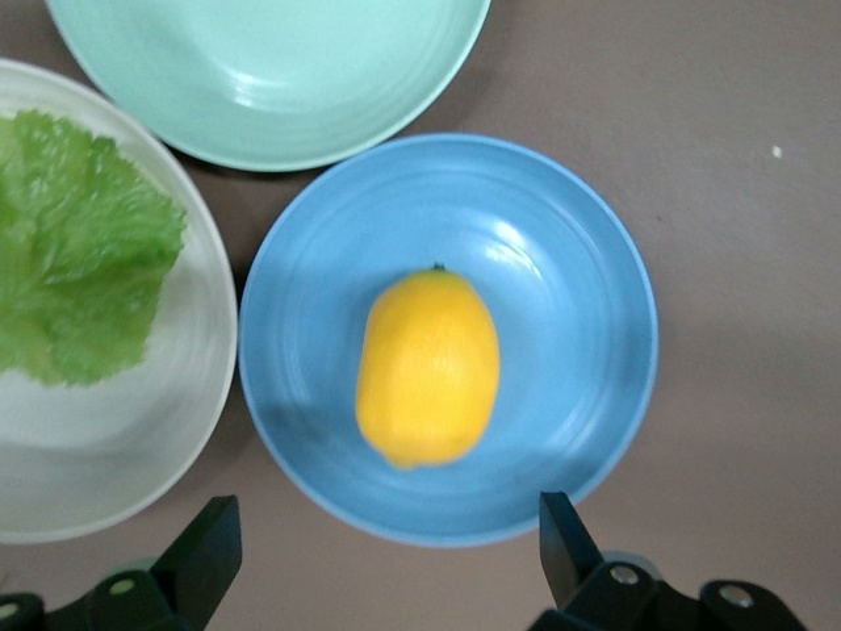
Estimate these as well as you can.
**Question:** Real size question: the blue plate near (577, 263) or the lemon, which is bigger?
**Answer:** blue plate

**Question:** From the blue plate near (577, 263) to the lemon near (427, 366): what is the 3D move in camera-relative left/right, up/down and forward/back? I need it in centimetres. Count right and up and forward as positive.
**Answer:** -7.2, -4.5, -4.1

